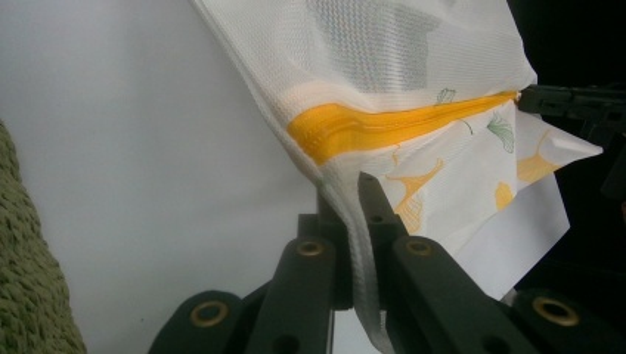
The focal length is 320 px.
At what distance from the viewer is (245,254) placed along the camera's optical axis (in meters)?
0.180

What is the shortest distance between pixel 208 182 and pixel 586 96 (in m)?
0.370

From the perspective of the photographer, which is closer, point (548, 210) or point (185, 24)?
point (185, 24)

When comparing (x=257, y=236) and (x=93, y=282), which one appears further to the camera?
(x=257, y=236)

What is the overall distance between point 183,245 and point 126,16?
12.0 cm

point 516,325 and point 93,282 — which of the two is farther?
point 93,282

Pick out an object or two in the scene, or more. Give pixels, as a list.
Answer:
- zipper [369,126]
- bag [369,44]

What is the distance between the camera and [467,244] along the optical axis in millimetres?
309

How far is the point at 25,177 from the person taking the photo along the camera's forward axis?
13.1cm

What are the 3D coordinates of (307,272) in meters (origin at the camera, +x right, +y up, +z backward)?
(-0.001, -0.020, -0.065)

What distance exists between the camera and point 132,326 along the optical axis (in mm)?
145

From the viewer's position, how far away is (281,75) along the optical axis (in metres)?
0.133

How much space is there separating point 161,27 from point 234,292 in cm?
14.8

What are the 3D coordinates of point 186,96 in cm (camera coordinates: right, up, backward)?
(-6.7, 4.3, -17.2)

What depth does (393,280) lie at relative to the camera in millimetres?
70

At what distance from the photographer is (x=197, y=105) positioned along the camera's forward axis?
0.573 ft

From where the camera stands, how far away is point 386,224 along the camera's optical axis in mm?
82

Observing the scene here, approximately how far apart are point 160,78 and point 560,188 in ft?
1.748
